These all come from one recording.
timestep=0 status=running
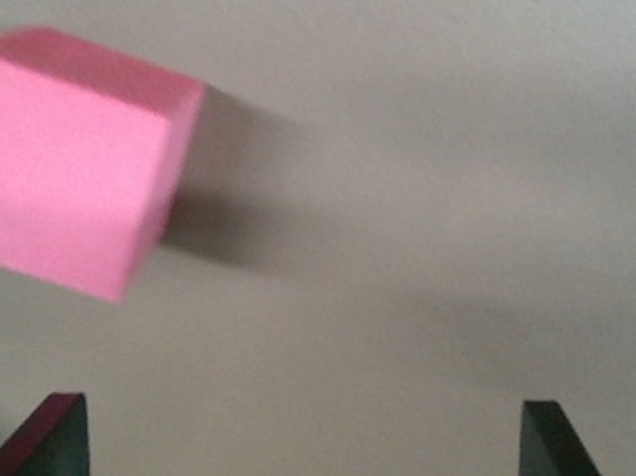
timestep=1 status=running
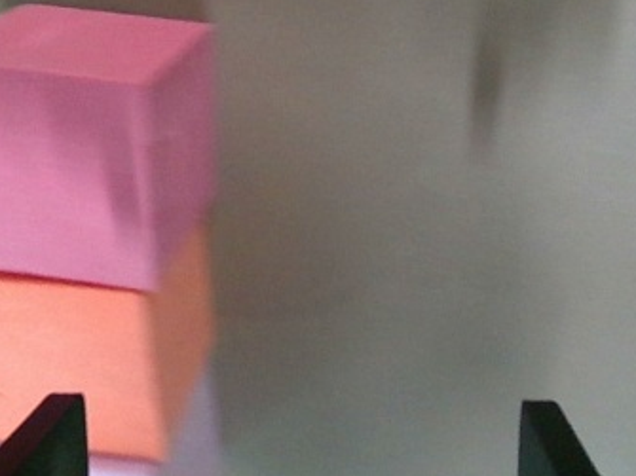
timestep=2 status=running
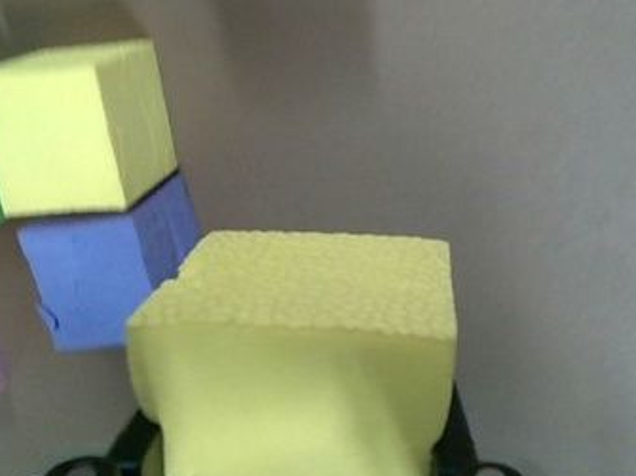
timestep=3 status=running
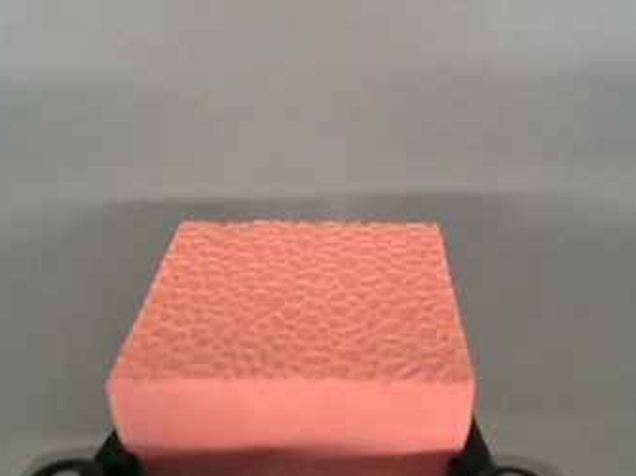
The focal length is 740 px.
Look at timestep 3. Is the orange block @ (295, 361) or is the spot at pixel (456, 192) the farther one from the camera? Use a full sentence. Of the orange block @ (295, 361) and the spot at pixel (456, 192), the more distant from the viewpoint is the spot at pixel (456, 192).
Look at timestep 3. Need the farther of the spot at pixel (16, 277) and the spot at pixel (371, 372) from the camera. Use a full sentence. In terms of distance to the camera, between the spot at pixel (16, 277) and the spot at pixel (371, 372) the larger belongs to the spot at pixel (16, 277).
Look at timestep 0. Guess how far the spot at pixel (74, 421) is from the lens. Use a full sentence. The camera sees the spot at pixel (74, 421) at a depth of 15.2 cm.
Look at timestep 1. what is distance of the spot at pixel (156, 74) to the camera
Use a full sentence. The spot at pixel (156, 74) lies at roughly 18.1 cm from the camera.
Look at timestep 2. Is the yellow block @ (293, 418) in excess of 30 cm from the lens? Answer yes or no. No.
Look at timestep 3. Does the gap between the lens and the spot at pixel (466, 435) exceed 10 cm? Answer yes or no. Yes.
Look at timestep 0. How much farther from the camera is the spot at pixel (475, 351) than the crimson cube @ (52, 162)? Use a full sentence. The difference in camera distance, the spot at pixel (475, 351) minus the crimson cube @ (52, 162), is 8.3 cm.
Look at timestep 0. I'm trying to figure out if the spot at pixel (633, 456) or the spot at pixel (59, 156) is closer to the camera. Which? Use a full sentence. In the comparison between the spot at pixel (633, 456) and the spot at pixel (59, 156), the closer to the camera is the spot at pixel (59, 156).
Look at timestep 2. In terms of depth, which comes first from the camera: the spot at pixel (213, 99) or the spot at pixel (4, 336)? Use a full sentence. Of the spot at pixel (4, 336) and the spot at pixel (213, 99), the one nearer the lens is the spot at pixel (213, 99).
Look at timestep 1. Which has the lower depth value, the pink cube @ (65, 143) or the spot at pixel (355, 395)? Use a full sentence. Looking at the pink cube @ (65, 143) and the spot at pixel (355, 395), what sits nearer the lens is the pink cube @ (65, 143).
